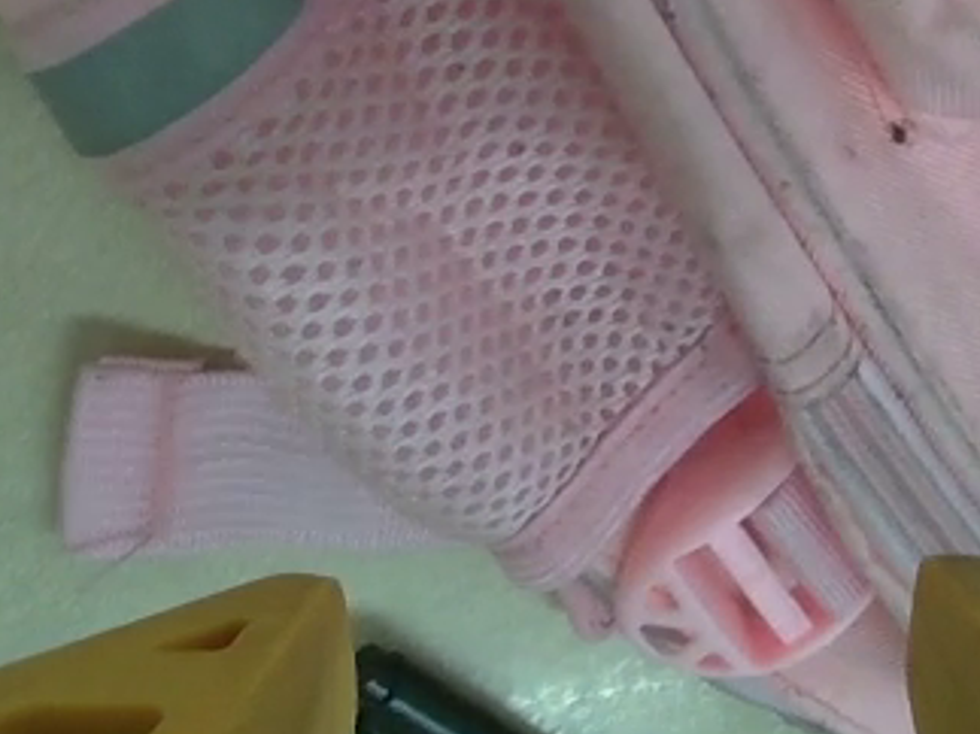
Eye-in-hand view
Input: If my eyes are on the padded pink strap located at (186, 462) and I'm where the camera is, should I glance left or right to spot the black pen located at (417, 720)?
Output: right
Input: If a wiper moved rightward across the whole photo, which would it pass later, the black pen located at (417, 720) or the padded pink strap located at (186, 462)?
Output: the black pen
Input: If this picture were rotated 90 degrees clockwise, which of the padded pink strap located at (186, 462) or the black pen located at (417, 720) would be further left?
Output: the black pen
